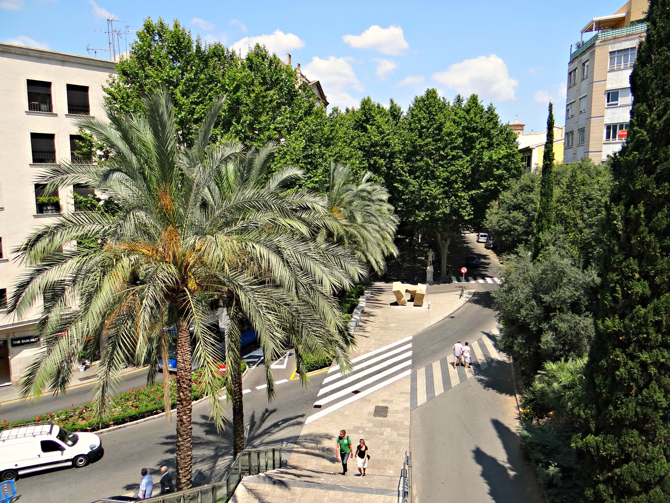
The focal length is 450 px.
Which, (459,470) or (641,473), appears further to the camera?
(459,470)

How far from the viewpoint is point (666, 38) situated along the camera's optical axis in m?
8.53

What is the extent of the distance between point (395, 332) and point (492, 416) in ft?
34.8

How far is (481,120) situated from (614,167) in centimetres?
3122

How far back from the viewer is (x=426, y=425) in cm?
1645

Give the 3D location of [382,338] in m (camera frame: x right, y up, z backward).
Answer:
(2.80, -5.07, -26.27)

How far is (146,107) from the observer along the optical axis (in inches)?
354

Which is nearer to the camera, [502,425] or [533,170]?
[502,425]

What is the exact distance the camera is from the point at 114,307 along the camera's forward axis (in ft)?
28.6

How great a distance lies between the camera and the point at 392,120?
3953 cm

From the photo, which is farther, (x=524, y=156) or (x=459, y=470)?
(x=524, y=156)

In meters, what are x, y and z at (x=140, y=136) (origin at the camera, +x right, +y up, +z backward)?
(-4.08, 2.41, -9.42)

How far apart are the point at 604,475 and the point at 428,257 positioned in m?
33.1

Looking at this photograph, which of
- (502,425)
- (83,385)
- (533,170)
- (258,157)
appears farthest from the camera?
(533,170)

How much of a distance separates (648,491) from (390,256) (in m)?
42.1

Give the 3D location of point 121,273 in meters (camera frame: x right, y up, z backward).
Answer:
(-3.86, -0.39, -8.14)

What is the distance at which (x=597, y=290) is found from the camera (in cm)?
957

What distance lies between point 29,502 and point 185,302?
9.25m

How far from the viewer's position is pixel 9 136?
71.1 feet

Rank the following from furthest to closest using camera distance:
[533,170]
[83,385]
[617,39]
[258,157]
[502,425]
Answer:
[533,170]
[617,39]
[83,385]
[502,425]
[258,157]

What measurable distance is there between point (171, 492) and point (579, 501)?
31.5 ft

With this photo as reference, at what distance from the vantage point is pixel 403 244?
6003 cm

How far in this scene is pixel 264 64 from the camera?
2727cm
